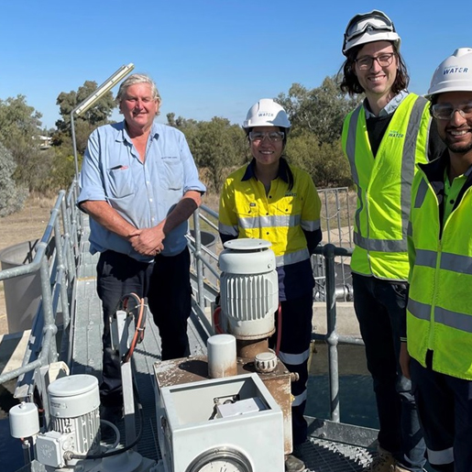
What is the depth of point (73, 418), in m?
2.42
